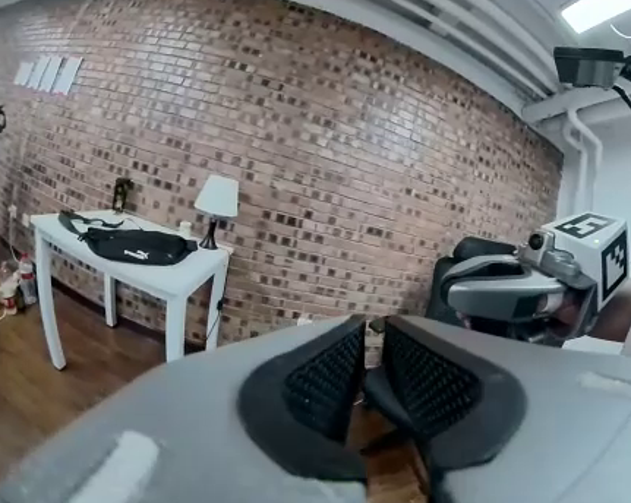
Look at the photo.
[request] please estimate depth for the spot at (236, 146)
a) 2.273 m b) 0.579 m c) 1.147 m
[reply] c) 1.147 m
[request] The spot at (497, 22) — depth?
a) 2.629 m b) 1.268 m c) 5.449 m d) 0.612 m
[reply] d) 0.612 m
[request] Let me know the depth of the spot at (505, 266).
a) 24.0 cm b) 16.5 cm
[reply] b) 16.5 cm
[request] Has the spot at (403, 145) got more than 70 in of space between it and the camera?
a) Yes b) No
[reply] b) No
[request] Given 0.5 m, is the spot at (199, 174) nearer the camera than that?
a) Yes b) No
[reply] b) No
